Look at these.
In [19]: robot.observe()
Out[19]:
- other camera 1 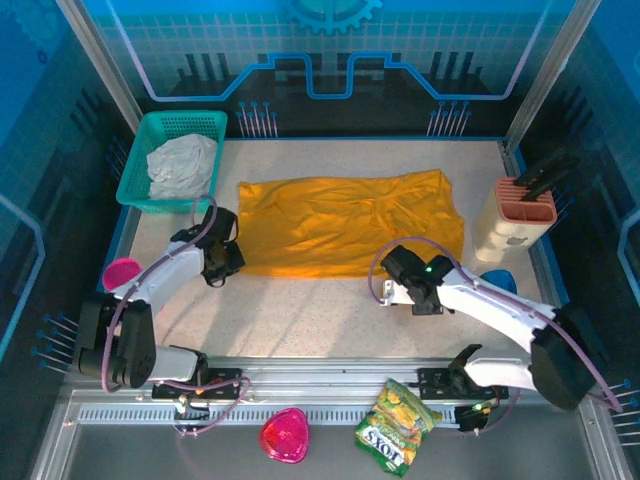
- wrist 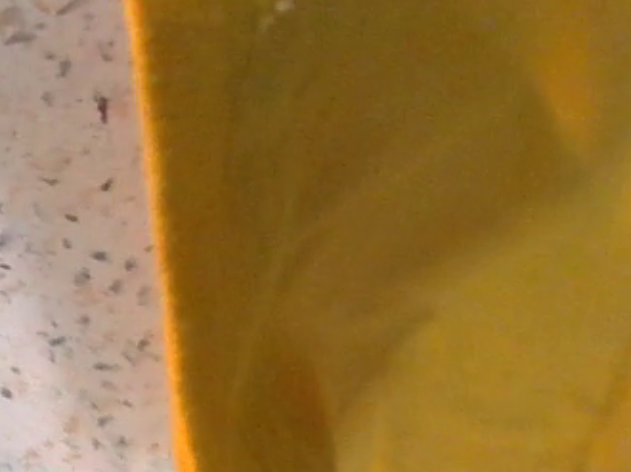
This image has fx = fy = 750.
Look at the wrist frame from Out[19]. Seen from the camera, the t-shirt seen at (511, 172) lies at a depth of 11.8 cm.
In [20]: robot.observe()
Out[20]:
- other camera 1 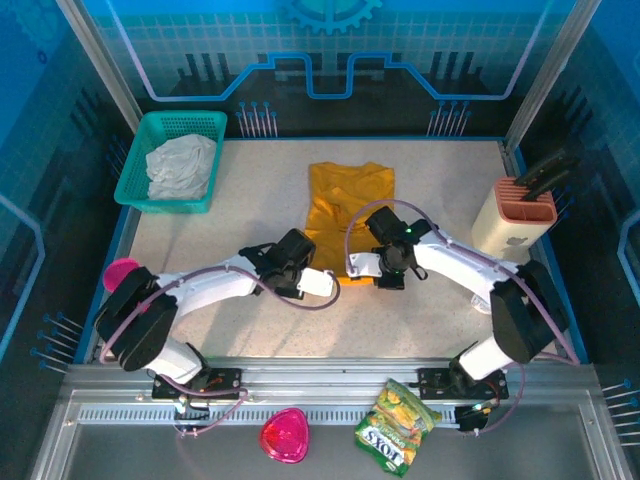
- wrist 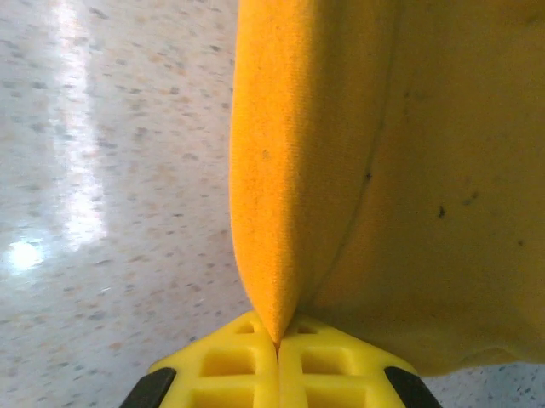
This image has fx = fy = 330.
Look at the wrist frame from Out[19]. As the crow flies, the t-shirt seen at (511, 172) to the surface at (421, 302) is 2.8 cm.
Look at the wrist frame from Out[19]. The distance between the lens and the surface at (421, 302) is 13.3 cm.
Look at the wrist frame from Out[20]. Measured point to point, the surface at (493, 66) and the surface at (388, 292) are 10.1 cm apart.
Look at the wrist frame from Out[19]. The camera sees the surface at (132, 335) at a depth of 11.6 cm.
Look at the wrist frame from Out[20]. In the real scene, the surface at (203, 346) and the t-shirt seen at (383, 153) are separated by 9.5 cm, point to point.
